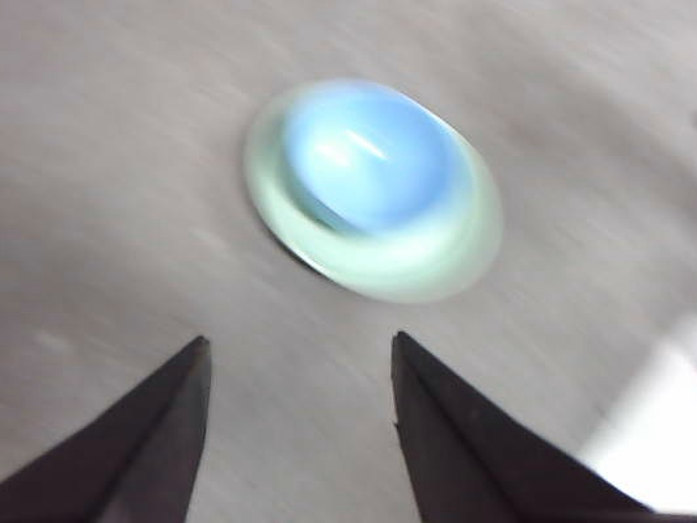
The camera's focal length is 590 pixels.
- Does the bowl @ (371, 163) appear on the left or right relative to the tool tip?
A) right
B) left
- A
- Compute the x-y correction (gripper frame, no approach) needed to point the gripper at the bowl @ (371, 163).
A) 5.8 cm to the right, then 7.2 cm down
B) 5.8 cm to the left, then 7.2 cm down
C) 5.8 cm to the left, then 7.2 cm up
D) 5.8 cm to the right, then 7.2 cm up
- A
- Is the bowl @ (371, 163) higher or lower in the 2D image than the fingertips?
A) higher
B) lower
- A
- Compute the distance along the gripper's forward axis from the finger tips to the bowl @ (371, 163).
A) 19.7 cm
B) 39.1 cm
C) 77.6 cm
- B
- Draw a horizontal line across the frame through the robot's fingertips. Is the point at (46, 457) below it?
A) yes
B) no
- A
